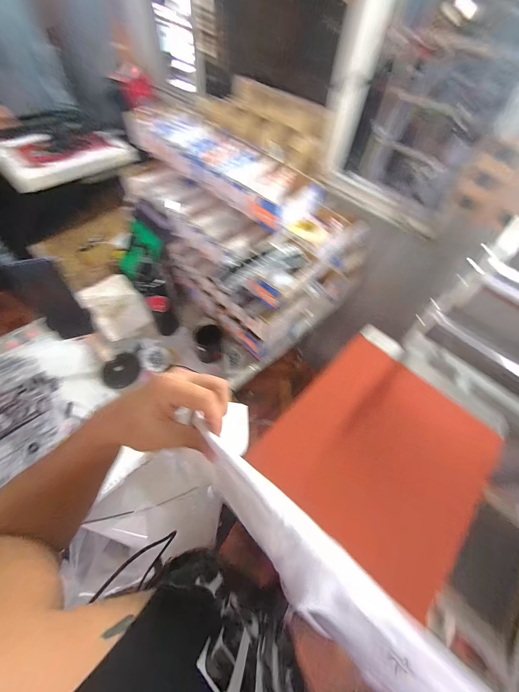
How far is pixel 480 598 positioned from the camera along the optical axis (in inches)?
22.04

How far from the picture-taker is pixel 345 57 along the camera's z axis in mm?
697

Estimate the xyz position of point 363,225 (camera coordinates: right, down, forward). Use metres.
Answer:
(0.343, -0.395, 0.863)

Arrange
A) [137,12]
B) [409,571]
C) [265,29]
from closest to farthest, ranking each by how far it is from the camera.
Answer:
[409,571]
[137,12]
[265,29]

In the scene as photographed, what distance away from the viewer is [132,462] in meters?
0.641

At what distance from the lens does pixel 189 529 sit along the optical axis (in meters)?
0.832

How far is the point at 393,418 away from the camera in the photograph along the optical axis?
0.744 m

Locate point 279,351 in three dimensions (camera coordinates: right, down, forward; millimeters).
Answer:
(66, 19, 878)

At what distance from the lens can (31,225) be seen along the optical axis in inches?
50.17

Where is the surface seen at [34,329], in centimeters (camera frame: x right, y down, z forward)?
(-73.2, -5.2, 85.4)

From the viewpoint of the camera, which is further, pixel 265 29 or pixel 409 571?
pixel 265 29

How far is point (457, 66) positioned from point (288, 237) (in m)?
0.588

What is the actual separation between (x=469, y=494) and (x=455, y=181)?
76.4 cm

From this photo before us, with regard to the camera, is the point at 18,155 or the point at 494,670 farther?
the point at 18,155

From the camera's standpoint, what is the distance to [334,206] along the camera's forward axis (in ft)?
2.895

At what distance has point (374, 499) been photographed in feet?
2.378

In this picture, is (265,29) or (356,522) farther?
(265,29)

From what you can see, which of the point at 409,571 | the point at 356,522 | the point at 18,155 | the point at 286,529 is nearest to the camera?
the point at 286,529

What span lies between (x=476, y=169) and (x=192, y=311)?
0.920 meters

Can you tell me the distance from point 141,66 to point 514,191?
1.606 m

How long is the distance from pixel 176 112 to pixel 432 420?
3.772 feet

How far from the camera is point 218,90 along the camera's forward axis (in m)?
1.180

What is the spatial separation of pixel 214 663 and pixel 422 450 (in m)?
0.658
